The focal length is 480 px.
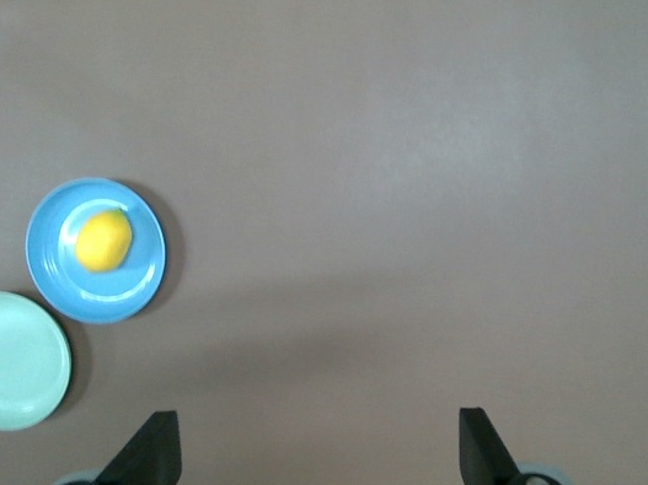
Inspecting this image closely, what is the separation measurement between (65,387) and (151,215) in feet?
0.922

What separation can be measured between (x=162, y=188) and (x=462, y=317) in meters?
0.447

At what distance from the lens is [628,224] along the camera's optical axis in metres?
0.594

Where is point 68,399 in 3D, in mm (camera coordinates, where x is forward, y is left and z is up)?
(718, 376, -232)

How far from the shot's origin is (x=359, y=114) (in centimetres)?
62.6

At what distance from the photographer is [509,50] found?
0.594 metres

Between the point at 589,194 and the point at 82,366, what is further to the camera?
the point at 82,366

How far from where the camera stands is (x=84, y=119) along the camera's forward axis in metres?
0.674

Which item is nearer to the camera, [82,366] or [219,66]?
[219,66]

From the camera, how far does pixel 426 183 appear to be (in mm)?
623

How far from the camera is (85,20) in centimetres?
66.1

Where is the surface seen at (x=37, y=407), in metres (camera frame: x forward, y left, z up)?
(0.707, 0.413, -0.238)

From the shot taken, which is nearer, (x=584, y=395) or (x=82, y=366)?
(x=584, y=395)

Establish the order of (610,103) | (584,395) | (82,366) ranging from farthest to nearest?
(82,366) > (584,395) > (610,103)

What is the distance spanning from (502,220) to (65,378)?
2.125 feet

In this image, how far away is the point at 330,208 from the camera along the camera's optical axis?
64.2 cm

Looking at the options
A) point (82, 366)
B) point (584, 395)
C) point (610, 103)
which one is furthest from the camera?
point (82, 366)

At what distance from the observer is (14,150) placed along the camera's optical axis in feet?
2.268

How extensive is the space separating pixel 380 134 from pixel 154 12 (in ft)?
1.134

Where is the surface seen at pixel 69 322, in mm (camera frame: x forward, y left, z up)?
(706, 367, -116)

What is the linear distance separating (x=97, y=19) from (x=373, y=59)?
1.242ft

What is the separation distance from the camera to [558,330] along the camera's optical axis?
2.028 feet

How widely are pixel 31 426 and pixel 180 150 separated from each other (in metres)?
0.472
